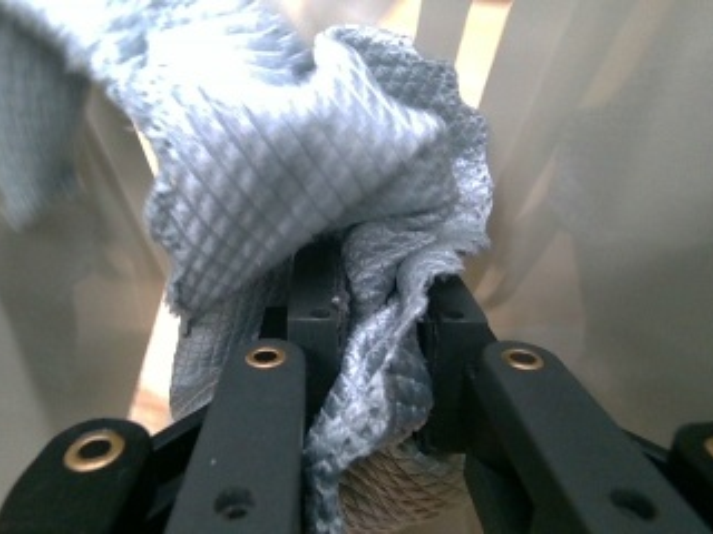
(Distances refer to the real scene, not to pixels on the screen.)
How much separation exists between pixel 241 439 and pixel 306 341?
0.025 m

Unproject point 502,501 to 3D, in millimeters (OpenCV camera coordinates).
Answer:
(20, 33, 69)

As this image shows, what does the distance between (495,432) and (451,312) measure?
0.021 m

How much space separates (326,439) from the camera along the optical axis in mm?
72

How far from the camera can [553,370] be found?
73 millimetres

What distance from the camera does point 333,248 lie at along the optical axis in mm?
102

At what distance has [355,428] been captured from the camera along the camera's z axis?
7.2cm

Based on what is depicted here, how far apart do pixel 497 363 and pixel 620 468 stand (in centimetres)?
2.2

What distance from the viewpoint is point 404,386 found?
3.16 inches

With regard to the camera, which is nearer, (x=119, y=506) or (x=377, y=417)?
(x=119, y=506)

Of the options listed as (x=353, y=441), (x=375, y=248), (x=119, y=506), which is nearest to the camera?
(x=119, y=506)

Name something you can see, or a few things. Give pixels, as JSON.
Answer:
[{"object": "grey-blue waffle-weave cloth", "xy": [299, 145]}]

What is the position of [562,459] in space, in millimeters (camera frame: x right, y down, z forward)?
(23, 22, 56)

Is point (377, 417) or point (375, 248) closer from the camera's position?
point (377, 417)

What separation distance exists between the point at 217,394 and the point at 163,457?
0.039 ft

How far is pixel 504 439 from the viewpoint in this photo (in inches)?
2.59

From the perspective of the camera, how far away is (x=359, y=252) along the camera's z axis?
9.6 centimetres

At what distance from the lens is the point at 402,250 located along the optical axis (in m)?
0.097
